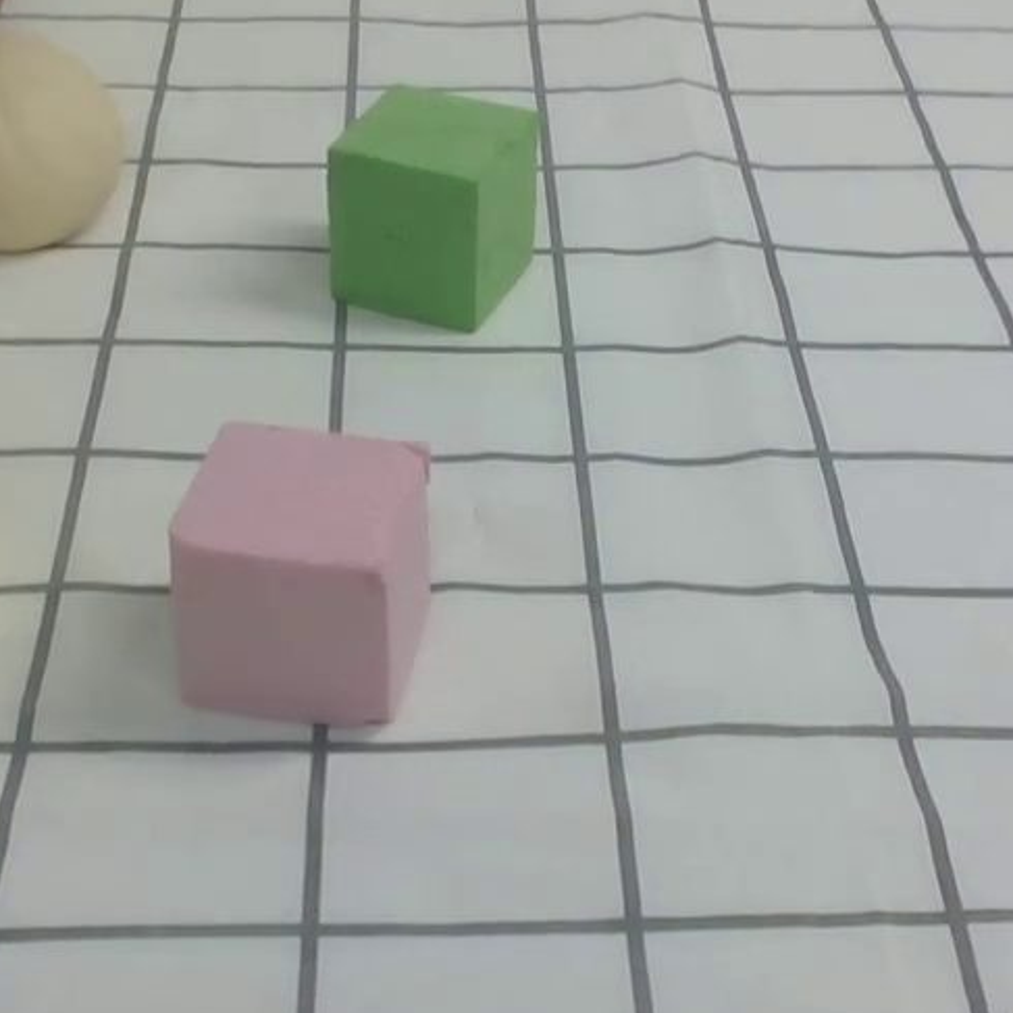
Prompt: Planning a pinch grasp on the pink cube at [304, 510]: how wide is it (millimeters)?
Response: Just about 42 mm.

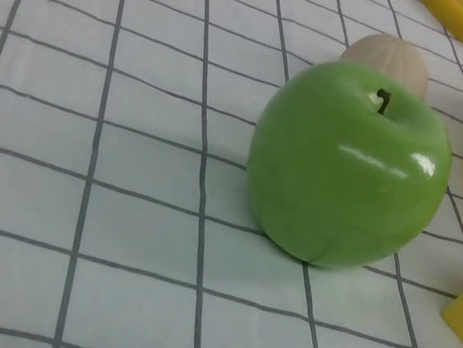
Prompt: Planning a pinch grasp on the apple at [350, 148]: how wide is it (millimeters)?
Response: Just about 78 mm.

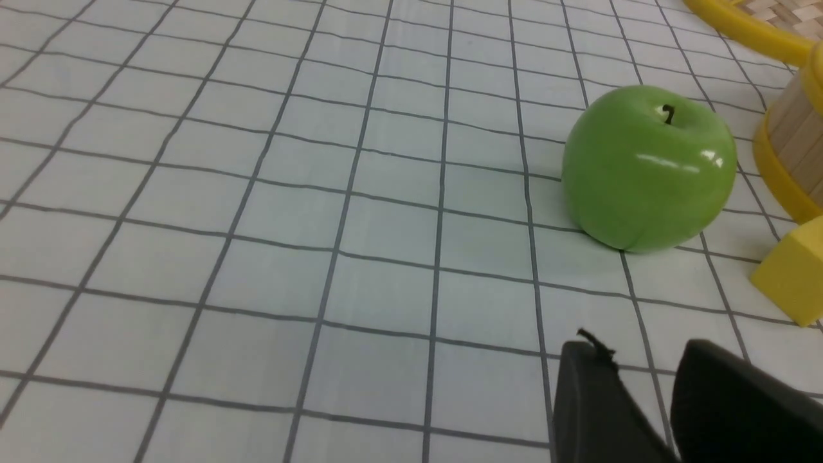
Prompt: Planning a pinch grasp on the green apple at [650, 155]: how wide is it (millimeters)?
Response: Just about 78 mm.

